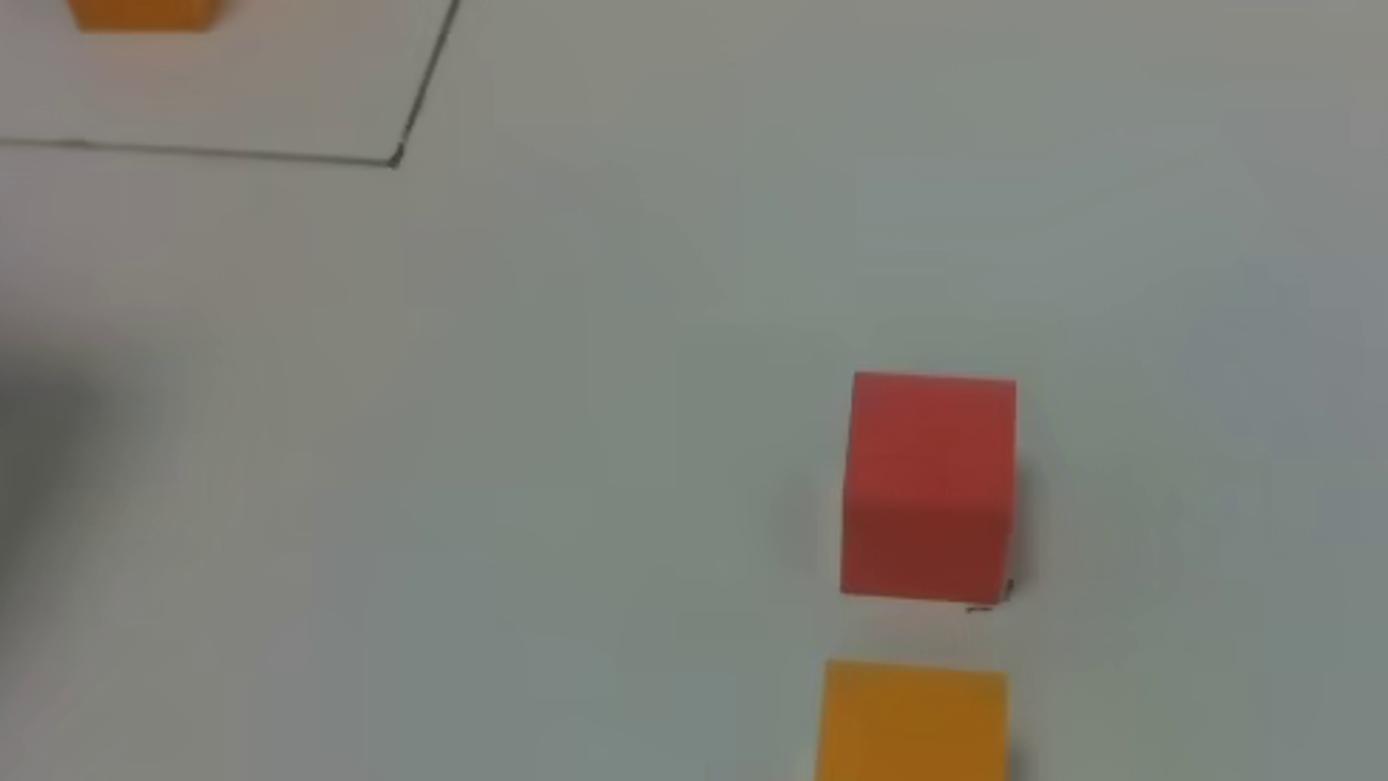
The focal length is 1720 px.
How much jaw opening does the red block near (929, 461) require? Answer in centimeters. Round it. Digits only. 4
